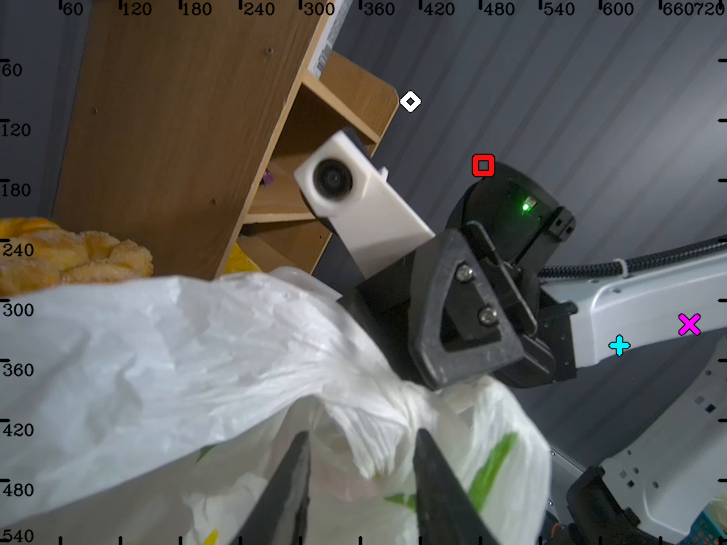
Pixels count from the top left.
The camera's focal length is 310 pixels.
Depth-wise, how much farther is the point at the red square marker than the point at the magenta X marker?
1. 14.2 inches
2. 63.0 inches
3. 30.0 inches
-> 1. 14.2 inches
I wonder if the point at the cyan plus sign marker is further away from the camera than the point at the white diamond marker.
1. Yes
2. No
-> 2. No
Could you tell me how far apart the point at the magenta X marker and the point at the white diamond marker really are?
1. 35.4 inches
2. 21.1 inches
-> 2. 21.1 inches
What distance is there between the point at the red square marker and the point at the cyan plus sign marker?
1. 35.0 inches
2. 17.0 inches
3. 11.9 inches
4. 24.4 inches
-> 2. 17.0 inches
